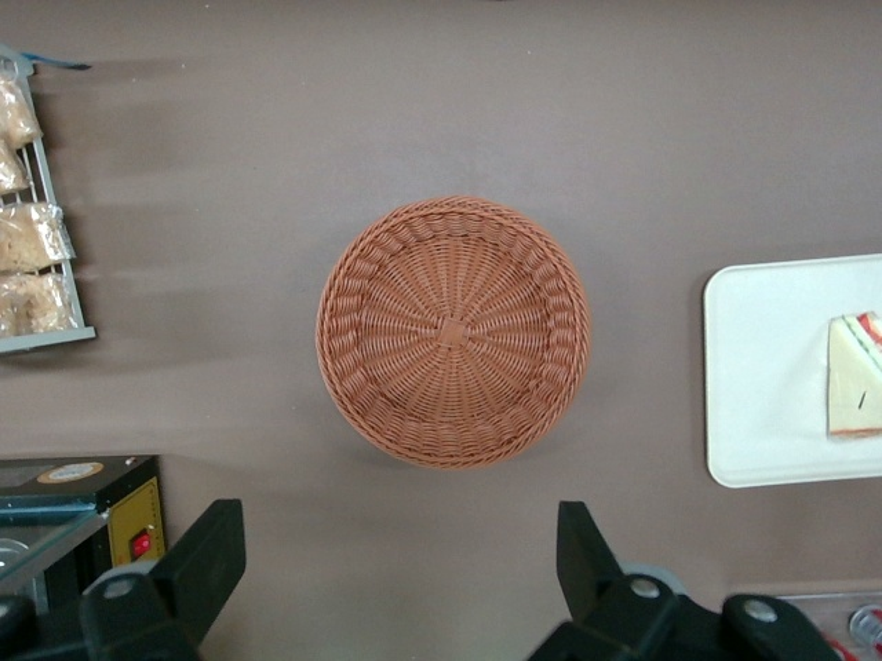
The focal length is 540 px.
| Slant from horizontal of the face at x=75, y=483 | 89 degrees |
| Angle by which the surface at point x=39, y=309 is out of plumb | 81 degrees |
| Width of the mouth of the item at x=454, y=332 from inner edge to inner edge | 27.3 cm |
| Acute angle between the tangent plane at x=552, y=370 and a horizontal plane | 54 degrees |
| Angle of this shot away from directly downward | 6 degrees |
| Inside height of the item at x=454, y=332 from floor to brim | 4.5 cm |
